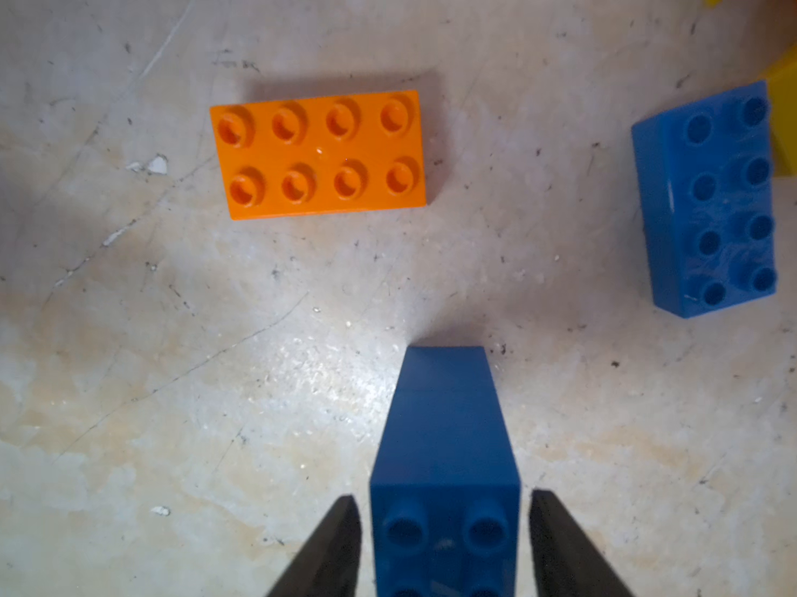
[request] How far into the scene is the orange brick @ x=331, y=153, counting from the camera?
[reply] around 11.5 cm
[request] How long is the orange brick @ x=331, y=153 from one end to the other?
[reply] around 6.4 cm
